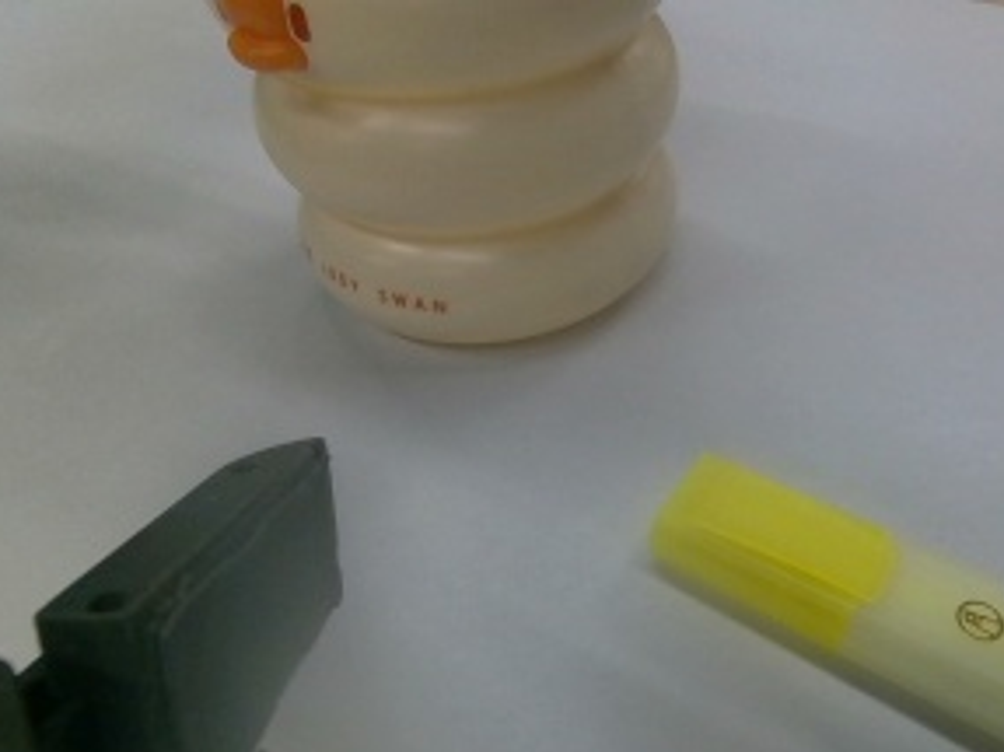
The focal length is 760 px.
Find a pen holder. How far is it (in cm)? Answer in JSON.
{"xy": [463, 117], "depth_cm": 15.0}
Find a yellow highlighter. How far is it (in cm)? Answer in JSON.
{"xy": [886, 613], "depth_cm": 12.6}
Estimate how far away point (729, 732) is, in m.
0.127
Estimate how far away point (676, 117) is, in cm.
27.8
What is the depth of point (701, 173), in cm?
25.0
